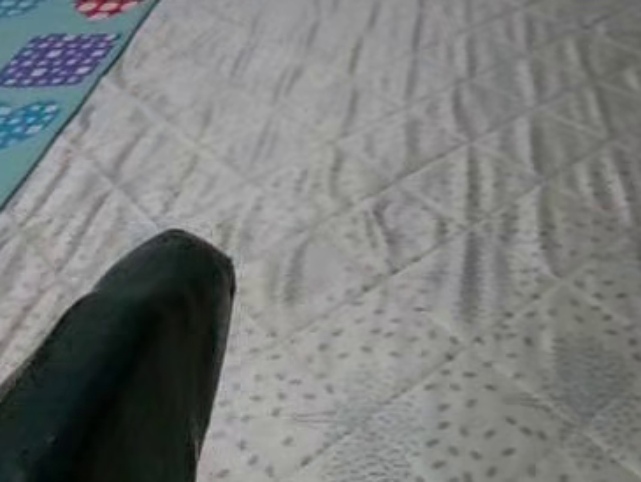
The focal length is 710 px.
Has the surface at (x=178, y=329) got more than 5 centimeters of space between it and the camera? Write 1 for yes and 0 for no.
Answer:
1
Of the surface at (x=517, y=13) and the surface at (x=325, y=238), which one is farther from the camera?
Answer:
The surface at (x=517, y=13).
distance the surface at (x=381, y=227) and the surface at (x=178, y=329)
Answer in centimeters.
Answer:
56.8 centimeters.
